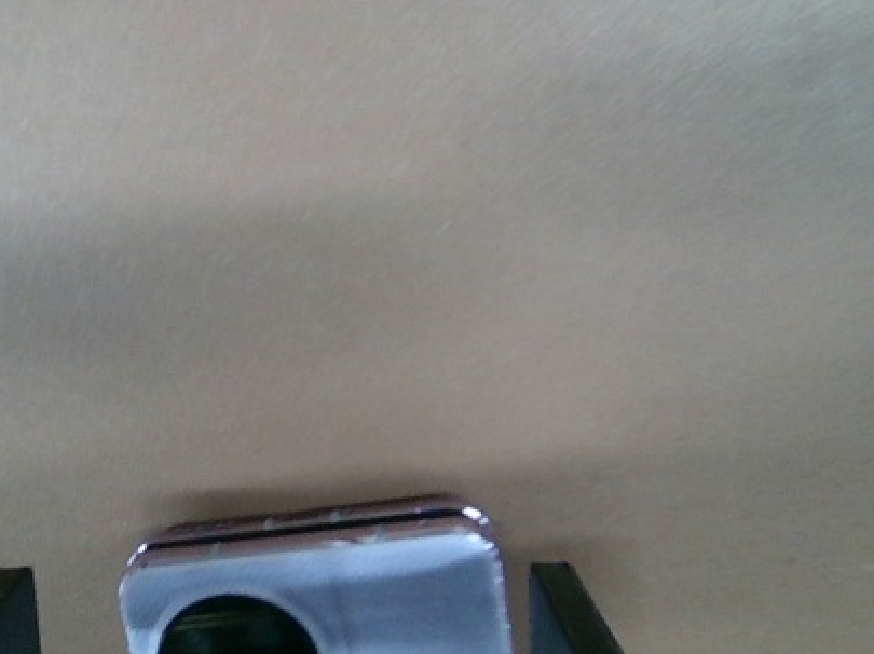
Compute the depth of the square lavender phone near (333, 652) in camera coordinates. (Unit: mm) Number only.
=> 153
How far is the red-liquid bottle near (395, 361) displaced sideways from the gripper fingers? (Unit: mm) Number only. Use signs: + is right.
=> No red-liquid bottle in view
